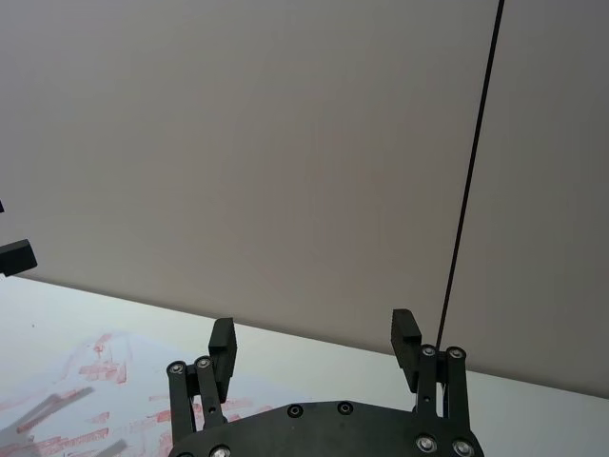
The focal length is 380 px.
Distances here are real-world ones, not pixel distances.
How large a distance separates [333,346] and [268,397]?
11.6cm

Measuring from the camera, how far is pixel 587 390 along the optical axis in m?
0.430

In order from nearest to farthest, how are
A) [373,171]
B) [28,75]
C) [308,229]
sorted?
[373,171] < [308,229] < [28,75]

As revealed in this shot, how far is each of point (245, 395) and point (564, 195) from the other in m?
0.389

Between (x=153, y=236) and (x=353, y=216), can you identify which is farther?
(x=153, y=236)

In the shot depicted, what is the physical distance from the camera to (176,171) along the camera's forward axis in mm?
479

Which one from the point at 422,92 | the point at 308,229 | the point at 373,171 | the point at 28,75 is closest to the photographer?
the point at 422,92

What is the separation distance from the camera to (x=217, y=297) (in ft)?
1.716

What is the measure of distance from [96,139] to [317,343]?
0.398 metres

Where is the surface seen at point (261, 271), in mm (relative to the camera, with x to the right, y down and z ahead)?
(-60, 57, 493)

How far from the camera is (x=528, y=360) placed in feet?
1.434

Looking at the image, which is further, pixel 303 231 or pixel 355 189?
pixel 303 231

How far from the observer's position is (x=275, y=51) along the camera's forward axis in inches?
15.81

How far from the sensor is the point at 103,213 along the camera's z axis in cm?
53.0

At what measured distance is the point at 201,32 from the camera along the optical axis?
0.415 metres

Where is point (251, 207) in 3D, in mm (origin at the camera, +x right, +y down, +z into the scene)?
(-69, -27, 467)

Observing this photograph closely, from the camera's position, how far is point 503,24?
34.2cm

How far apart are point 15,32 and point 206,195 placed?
32.0 cm

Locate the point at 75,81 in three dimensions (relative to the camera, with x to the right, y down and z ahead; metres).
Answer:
(-0.297, -0.189, 0.475)

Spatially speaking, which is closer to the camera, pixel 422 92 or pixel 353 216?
pixel 422 92

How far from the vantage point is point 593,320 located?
0.404m

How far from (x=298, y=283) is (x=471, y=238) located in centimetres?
21.4

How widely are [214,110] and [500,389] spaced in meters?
0.464
